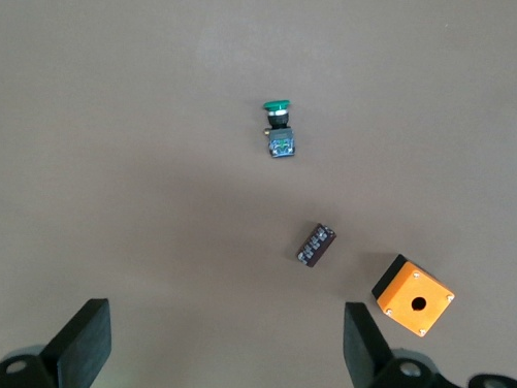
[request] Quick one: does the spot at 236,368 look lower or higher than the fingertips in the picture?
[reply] Lower
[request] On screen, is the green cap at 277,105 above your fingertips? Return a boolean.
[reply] True
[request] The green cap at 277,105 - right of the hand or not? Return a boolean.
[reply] True
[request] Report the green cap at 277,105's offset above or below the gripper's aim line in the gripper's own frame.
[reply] 3.9 inches up
